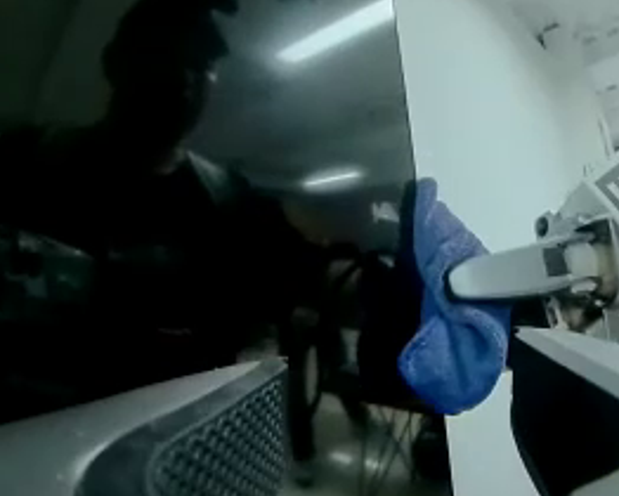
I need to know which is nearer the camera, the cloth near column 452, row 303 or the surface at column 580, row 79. the cloth near column 452, row 303
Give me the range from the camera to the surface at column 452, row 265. 20.3 centimeters
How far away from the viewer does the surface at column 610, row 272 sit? 18.3 centimeters
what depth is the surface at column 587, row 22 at 189.0 centimeters
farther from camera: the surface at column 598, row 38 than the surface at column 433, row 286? yes
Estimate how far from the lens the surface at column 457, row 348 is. 19.0 centimeters
